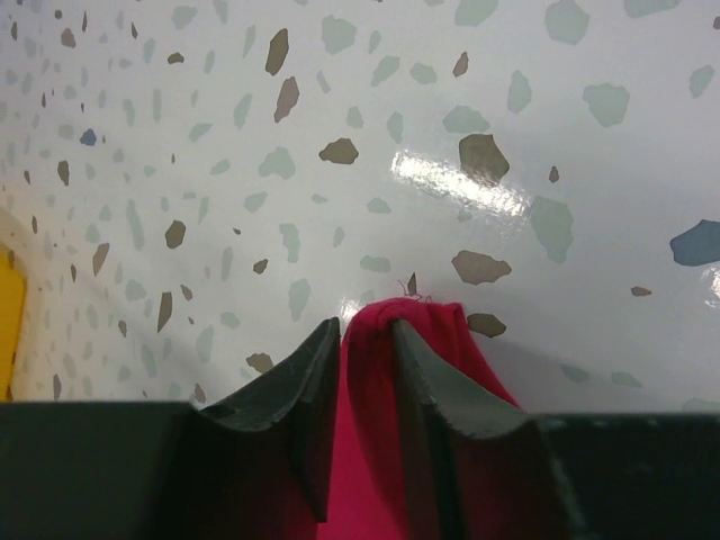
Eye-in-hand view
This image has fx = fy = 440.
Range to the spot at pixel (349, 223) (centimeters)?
Roughly 18.6 centimetres
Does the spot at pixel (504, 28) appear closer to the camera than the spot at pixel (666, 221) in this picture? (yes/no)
No
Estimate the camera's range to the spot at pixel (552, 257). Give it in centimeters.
Roughly 14.6 centimetres
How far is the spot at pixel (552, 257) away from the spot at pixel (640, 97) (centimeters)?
Roughly 5.3 centimetres
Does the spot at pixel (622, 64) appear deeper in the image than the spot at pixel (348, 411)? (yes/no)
No
